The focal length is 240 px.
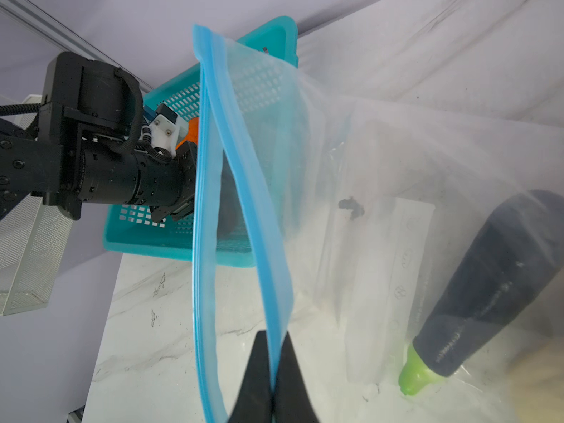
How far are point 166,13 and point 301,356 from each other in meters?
0.55

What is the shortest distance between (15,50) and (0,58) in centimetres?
3.0

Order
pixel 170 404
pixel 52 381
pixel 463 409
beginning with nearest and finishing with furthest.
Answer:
pixel 463 409 < pixel 170 404 < pixel 52 381

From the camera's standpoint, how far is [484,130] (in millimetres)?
235

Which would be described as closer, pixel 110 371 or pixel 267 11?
pixel 267 11

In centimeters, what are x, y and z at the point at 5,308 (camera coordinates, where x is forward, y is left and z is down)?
(31.5, 38.1, 12.5)

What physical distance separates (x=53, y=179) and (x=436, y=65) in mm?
378

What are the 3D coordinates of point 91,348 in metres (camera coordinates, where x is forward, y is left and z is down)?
(0.544, 0.443, 0.296)

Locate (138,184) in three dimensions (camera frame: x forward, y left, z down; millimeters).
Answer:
(238, 147, -26)

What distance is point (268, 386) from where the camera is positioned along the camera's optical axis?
6.9cm

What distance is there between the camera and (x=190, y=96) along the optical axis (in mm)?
385

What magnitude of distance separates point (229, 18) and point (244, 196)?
1.517ft

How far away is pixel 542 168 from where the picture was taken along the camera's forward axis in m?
0.21

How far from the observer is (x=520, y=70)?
231 millimetres

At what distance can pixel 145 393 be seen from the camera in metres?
0.40

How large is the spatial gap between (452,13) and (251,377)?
38.0 centimetres

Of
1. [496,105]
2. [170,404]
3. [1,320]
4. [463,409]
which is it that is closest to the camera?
[463,409]

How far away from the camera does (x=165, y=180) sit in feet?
0.86

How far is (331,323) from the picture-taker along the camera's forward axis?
0.27 metres

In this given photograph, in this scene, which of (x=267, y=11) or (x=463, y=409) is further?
(x=267, y=11)

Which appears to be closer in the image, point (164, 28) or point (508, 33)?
point (508, 33)

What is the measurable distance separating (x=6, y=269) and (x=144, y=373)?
0.30 meters

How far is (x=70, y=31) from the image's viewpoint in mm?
471
